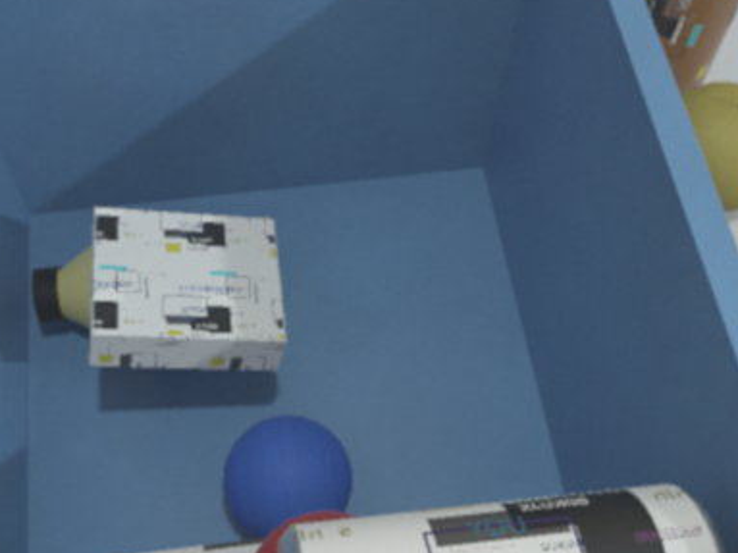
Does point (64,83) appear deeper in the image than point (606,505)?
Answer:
yep
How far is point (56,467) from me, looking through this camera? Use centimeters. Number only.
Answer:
51
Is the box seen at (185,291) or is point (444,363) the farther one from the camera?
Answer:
point (444,363)
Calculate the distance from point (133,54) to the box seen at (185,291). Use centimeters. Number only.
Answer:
13
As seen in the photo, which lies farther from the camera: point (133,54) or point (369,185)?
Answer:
point (369,185)
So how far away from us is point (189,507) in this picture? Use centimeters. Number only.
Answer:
50
